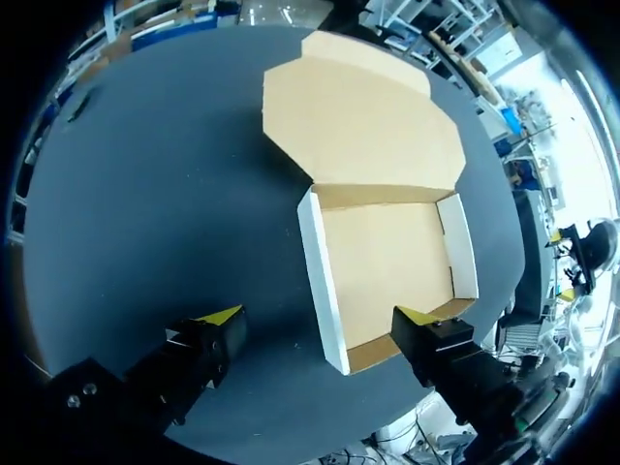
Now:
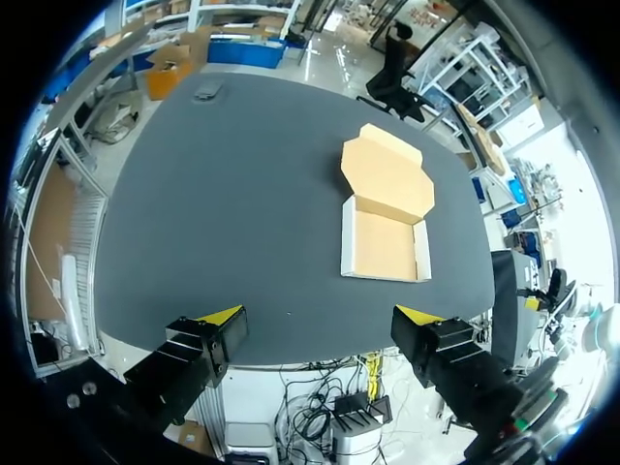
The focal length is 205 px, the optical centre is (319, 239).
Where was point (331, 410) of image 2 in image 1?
hidden
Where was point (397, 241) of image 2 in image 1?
[418, 245]
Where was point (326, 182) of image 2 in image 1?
[256, 168]
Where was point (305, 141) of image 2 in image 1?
[204, 106]
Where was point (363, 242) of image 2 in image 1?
[357, 277]
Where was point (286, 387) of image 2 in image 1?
hidden
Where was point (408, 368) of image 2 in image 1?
hidden
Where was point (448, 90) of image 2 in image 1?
[412, 23]
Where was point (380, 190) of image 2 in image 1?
[372, 157]
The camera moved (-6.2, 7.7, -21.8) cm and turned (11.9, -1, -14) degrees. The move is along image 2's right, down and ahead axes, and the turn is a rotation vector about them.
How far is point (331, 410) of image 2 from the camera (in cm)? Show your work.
Same point in image 1: hidden, so can't triangulate
Estimated depth ≈ 83.3 cm
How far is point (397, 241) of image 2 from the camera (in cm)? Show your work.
Same point in image 1: (418, 245)
Lens distortion: too large to triangulate
Estimated depth ≈ 43.1 cm
